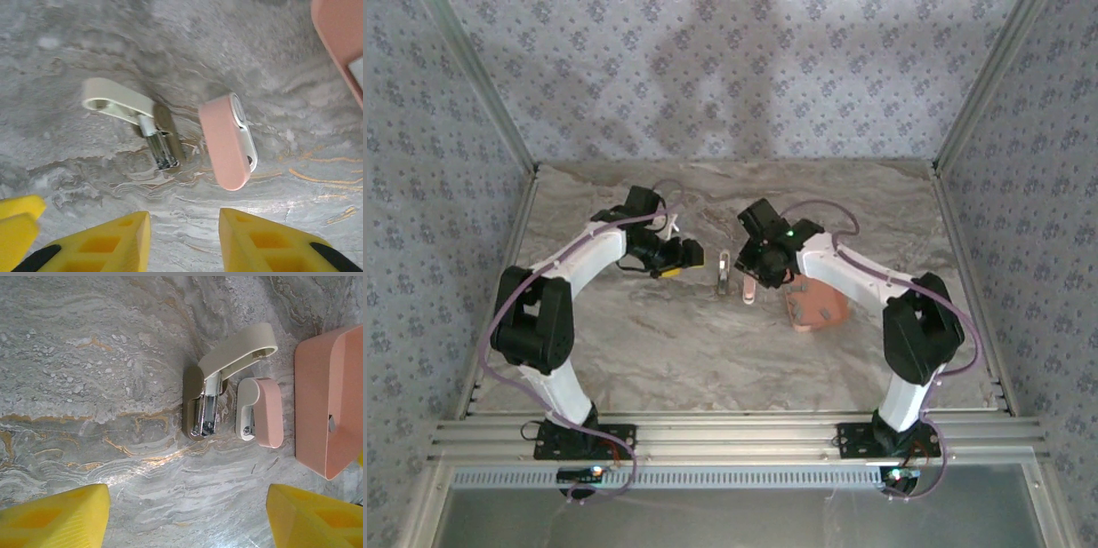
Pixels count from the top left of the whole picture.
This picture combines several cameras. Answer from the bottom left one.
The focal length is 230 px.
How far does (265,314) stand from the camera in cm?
22.1

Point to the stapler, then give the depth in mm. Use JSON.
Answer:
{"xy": [269, 413], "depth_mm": 200}

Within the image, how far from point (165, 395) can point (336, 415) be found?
0.990 ft

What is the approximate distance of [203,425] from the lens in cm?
18.6

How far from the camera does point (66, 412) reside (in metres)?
0.147

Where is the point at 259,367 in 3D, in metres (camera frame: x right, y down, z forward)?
(0.081, -0.046, 0.233)

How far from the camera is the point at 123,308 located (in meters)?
0.151

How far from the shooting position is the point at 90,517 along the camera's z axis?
0.077 metres

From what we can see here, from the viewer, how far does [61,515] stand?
66 millimetres

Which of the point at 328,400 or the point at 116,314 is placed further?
the point at 328,400

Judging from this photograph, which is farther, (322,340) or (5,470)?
(322,340)

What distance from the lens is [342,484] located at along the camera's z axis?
1.406ft

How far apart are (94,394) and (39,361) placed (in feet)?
0.119

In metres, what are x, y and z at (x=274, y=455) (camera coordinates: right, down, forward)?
(0.116, 0.055, 0.283)

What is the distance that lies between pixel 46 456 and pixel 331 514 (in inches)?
6.04

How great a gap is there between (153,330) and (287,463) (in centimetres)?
25.1

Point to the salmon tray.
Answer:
(330,387)

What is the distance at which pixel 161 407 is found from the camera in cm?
18.3

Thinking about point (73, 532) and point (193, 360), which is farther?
point (193, 360)
